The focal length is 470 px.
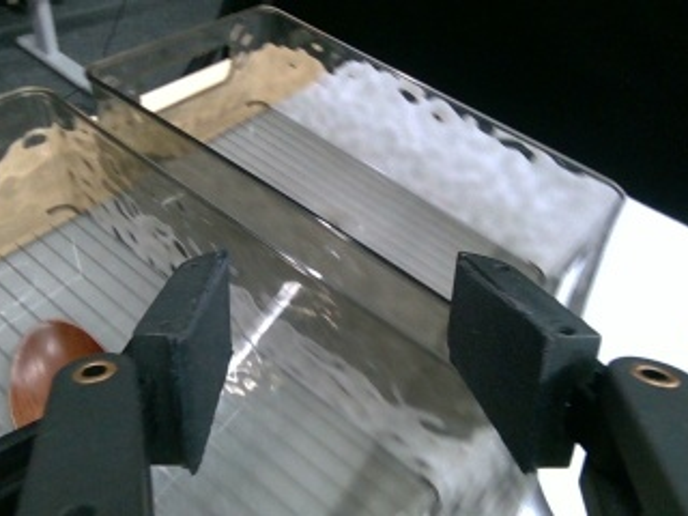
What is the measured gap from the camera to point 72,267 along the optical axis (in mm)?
233

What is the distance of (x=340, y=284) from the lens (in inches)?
7.89

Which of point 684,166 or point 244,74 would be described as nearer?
point 244,74

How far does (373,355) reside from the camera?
7.42 inches

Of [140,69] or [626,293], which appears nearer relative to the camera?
[140,69]

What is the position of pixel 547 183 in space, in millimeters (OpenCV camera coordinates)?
(123, -45, 296)

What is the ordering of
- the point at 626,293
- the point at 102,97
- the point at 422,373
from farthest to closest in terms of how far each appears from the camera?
the point at 626,293, the point at 102,97, the point at 422,373

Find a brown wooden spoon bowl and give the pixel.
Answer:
(48,366)

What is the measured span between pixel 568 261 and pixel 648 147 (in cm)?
49.4

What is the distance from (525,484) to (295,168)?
0.250 m

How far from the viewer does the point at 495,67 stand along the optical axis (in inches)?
29.01

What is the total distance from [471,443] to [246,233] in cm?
11.9

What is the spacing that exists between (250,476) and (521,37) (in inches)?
27.92

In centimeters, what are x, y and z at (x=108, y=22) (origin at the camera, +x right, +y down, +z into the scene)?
(-91.2, -91.5, 171.2)

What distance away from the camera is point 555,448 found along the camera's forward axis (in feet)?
0.257

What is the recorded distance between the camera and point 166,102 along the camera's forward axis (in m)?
0.292

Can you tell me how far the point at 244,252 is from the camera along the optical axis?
192mm

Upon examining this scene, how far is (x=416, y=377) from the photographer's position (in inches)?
7.06
